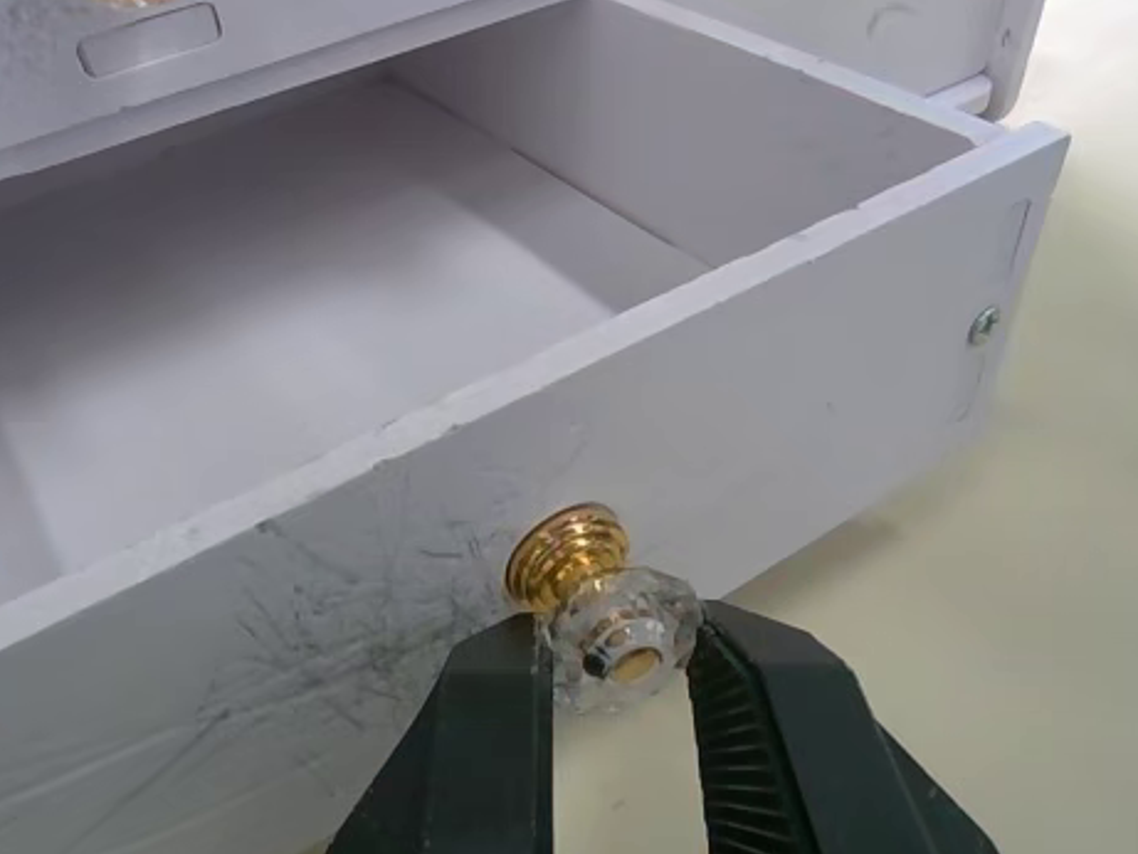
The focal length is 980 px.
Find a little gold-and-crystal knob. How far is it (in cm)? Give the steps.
Position in the image: (620, 625)
Endpoints: (562, 511), (649, 694)
Size in the image = √((649 - 562)² + (694 - 511)²) = 203 px
Physical size ≈ 2.0 cm
Depth = focal length · physical size / size in the image = 980 · 2.0 / 203 = 9.7 cm
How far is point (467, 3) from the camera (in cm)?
14.0
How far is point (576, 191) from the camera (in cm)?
19.1
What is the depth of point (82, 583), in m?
0.077
